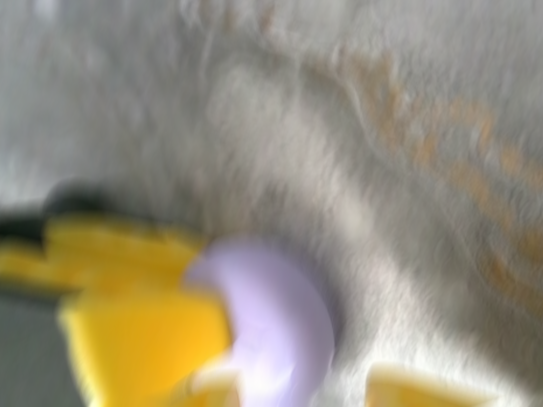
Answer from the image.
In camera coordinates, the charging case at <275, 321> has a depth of 12 cm.
